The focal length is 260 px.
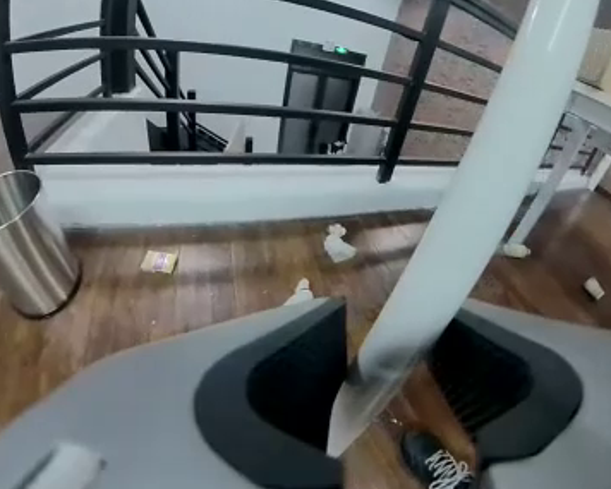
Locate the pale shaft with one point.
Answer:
[517,84]

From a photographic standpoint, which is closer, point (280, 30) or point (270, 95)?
point (280, 30)

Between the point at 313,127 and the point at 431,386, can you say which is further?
the point at 313,127

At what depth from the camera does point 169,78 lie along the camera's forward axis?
2.59 metres

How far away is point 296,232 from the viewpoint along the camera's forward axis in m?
0.99

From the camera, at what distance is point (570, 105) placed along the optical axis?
330mm

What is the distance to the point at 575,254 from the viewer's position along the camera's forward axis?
1003 mm

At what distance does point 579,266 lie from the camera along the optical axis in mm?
939

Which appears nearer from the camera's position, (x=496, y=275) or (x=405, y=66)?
(x=496, y=275)

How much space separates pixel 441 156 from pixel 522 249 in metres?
3.89

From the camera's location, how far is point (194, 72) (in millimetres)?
4447

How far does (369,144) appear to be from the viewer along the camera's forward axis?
5.99 meters

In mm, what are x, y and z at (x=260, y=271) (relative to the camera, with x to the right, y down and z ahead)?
(-140, 86, 847)

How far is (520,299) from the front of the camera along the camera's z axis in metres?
0.81

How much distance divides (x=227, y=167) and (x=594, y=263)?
2008 millimetres

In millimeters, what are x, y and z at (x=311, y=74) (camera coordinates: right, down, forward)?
(-47, -3988, 5395)

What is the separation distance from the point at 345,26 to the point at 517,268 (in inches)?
237.18

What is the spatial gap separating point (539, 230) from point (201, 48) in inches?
72.11
